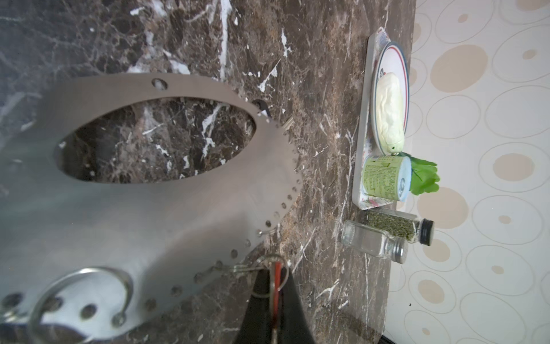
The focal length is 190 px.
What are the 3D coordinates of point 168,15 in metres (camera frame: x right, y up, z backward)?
(-0.071, 0.096, -0.129)

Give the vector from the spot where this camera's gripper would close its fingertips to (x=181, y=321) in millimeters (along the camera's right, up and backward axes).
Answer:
(-73, -62, -58)

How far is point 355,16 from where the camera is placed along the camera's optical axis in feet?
0.98

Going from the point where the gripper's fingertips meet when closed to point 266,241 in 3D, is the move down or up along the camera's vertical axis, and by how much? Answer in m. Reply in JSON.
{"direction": "down", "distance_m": 0.022}

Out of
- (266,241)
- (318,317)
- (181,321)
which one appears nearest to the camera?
(181,321)

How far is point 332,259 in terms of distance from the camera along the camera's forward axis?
31.6 cm

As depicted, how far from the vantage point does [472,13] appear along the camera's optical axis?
1.528 ft

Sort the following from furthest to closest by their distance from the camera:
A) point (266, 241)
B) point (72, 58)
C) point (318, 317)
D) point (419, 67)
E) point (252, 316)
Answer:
point (419, 67)
point (318, 317)
point (266, 241)
point (72, 58)
point (252, 316)

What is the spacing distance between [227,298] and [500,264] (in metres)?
0.63

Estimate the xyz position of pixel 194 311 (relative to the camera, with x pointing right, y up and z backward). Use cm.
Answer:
(-6.6, -11.0, -16.0)

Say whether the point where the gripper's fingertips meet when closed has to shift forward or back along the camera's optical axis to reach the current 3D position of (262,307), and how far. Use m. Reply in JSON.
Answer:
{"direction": "back", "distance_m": 0.029}

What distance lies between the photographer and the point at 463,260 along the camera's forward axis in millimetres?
490

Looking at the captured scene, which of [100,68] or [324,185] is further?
[324,185]

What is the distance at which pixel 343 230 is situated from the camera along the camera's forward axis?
1.073 ft

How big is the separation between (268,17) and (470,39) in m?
0.58

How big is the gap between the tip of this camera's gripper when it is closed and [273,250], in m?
0.13

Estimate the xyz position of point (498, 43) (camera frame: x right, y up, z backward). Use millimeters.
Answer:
(511, 271, -439)

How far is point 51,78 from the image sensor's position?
97 mm

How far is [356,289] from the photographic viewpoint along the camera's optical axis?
39.9 centimetres

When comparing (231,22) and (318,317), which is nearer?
(231,22)

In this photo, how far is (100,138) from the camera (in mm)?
111

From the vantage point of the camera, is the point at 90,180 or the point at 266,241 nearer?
the point at 90,180

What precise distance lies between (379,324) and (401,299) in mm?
110

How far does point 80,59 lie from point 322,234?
0.29 m

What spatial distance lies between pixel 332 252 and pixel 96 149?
31.4 centimetres

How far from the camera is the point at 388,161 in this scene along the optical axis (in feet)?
1.09

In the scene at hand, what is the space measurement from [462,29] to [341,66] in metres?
0.46
